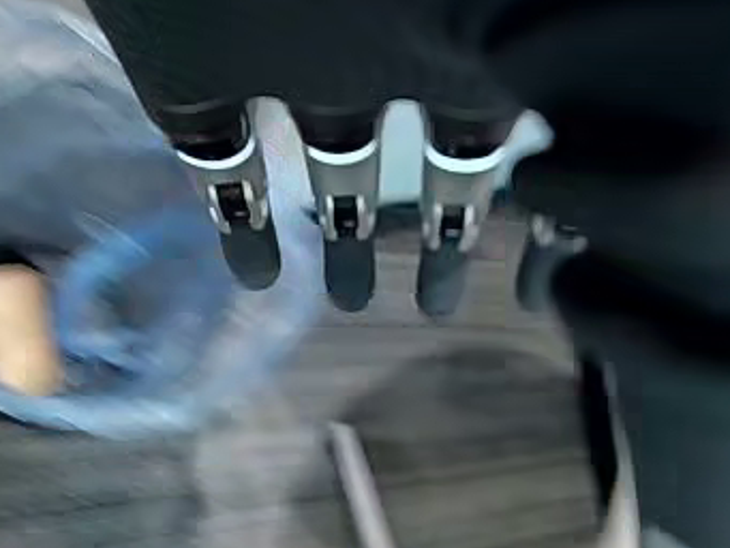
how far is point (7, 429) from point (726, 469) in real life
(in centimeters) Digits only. 63.0
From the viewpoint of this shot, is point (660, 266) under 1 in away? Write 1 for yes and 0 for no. 0
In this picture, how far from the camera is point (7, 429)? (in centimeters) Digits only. 58.4
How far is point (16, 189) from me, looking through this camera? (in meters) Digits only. 0.575
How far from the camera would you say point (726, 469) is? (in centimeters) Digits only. 5.7
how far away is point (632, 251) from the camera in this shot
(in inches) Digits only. 2.4
